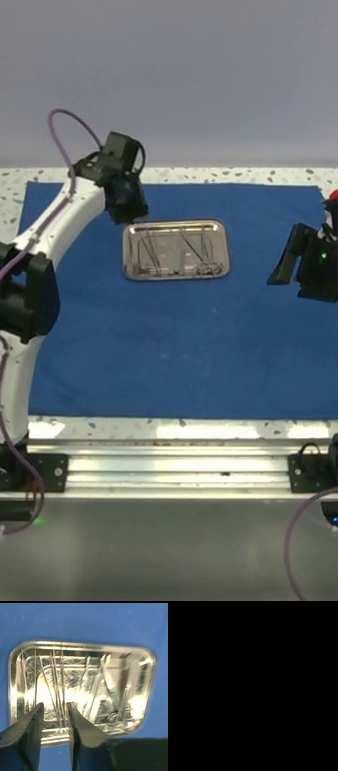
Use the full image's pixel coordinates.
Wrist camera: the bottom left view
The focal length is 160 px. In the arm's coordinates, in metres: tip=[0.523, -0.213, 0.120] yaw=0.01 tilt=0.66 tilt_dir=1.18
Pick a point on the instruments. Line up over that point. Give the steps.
Instruments: at (95, 690)
Where the gripper would land: (40, 680)
Offset right in the image ≈ 0.089 m
Offset up in the image ≈ -0.022 m
Image right, in the arm's axes = (cos(yaw), sin(yaw)) = (cos(0.01), sin(0.01)) = (1.000, 0.010)
Image up, in the arm's axes = (-sin(yaw), cos(yaw)) = (-0.010, 1.000)
Move = offset right × image right + offset up × image up = 0.089 × (1.000, 0.010) + (-0.022) × (-0.010, 1.000) = (0.089, -0.021) m
Goal = tip + move = (0.523, -0.213) + (0.089, -0.021) = (0.612, -0.234) m
Length of the move = √(0.089² + (-0.021)²) = 0.091 m
Lined up already (within 0.02 m)? 0.091 ≥ 0.02, so no
